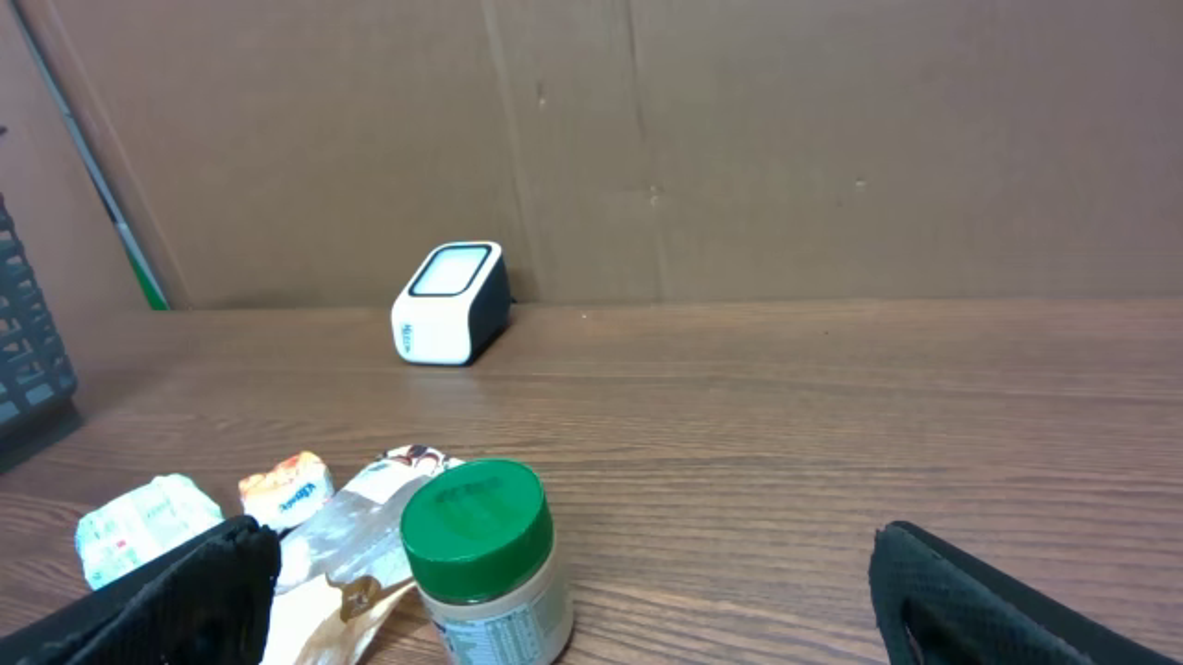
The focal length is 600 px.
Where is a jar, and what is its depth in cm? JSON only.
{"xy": [477, 527], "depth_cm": 25.5}
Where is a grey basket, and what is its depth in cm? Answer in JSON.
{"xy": [39, 381], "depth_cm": 54.9}
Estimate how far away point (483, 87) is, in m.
0.62
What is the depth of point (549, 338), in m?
0.61
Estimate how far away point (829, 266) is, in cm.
57.9
